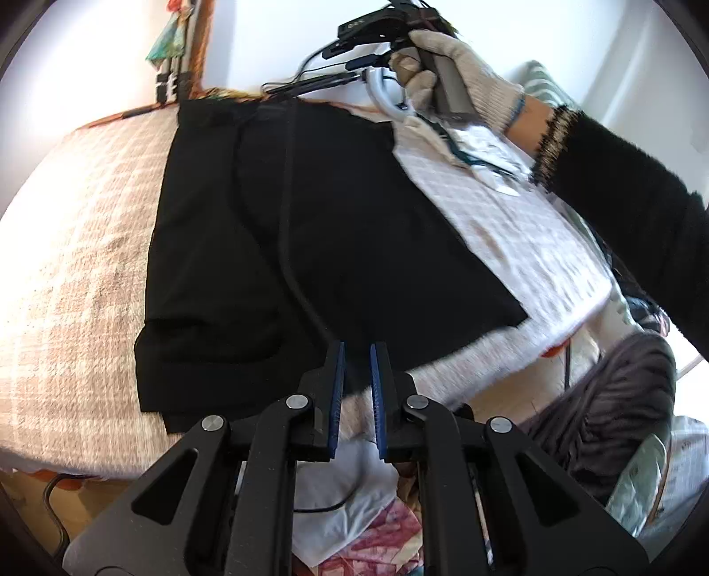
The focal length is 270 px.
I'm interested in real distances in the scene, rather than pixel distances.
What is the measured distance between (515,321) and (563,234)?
408 mm

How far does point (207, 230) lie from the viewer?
0.20m

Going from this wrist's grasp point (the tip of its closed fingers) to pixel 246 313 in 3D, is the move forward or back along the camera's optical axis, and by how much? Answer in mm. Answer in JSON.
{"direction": "forward", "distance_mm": 29}

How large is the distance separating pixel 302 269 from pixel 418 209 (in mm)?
160

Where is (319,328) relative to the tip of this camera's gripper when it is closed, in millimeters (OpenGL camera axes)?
(-22, 5, -42)

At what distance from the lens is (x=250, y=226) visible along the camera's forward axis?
0.703ft

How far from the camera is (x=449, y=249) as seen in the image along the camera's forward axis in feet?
0.87

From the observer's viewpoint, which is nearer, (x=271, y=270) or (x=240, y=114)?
(x=271, y=270)

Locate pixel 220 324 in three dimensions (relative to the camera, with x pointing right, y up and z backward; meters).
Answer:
(-0.080, -0.026, -0.149)

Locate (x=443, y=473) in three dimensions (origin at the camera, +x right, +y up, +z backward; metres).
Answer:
(0.021, -0.045, -0.051)

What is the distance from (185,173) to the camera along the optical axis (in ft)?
0.78

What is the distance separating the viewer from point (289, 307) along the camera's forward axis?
17.5 centimetres

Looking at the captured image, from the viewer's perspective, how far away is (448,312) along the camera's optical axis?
214 millimetres

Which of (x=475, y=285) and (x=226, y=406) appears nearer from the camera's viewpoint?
(x=226, y=406)

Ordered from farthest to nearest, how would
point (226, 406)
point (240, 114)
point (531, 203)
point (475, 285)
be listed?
point (531, 203) → point (240, 114) → point (475, 285) → point (226, 406)

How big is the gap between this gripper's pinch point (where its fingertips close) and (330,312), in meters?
0.06

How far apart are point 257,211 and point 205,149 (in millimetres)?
149

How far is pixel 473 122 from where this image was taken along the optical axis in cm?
22.5

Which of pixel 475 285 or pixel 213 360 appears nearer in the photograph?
pixel 213 360

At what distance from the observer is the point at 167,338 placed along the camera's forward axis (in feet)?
0.44

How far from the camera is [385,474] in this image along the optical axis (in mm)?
330

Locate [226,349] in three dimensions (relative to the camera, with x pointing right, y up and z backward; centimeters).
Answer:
(-7.4, -3.9, -14.3)

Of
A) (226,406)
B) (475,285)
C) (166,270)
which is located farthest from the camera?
(475,285)

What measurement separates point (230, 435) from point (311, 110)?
0.52m

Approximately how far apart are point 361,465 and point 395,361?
254 mm

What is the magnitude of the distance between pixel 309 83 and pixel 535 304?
57.5 cm

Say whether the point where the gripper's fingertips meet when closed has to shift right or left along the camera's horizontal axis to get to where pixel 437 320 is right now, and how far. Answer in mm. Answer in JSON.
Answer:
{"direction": "right", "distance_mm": 64}
